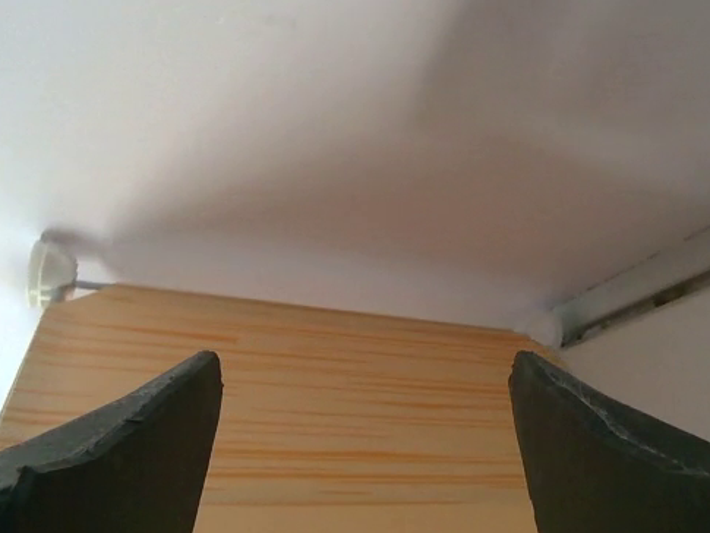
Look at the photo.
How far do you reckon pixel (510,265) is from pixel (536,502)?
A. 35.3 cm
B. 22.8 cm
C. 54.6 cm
B
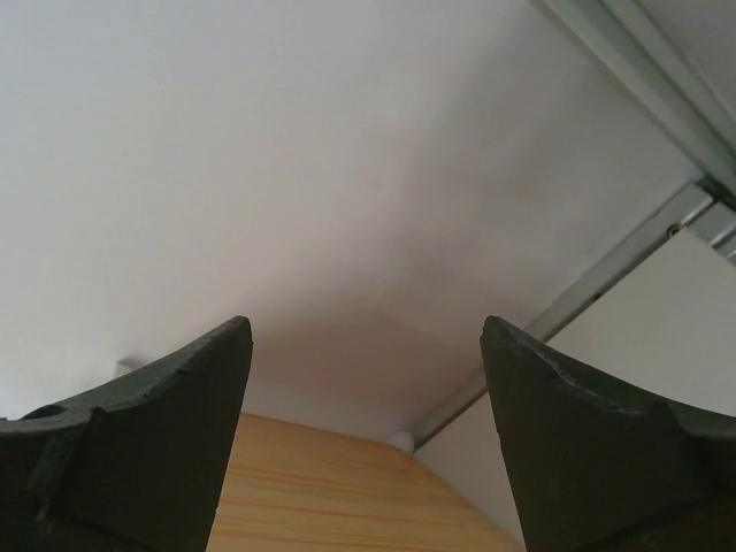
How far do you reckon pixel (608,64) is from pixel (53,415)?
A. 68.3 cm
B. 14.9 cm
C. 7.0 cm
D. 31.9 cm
D
